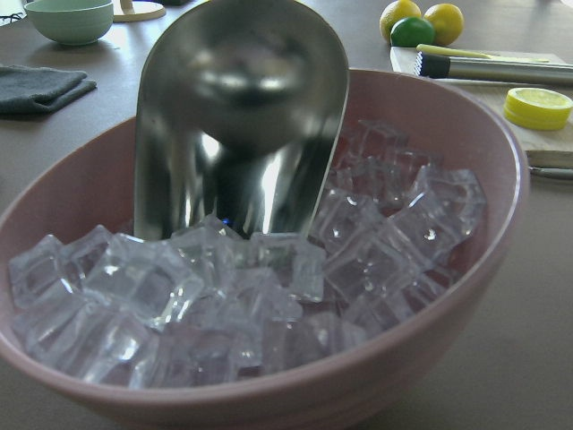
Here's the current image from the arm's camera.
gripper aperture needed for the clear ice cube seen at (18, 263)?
0.024m
